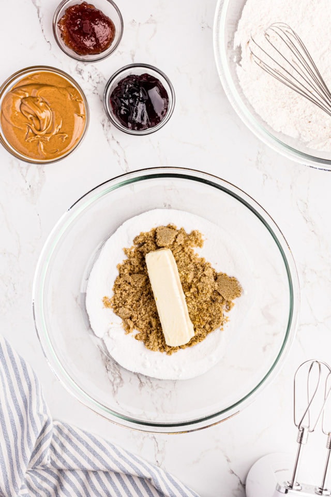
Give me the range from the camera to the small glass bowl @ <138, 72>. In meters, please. 0.678
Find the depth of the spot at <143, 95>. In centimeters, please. 66.3
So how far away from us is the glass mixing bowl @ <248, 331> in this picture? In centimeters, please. 70.2
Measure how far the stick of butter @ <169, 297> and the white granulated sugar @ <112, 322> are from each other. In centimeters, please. 8.1
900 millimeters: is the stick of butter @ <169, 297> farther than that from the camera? No
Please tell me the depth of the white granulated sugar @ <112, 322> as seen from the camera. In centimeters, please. 68.7
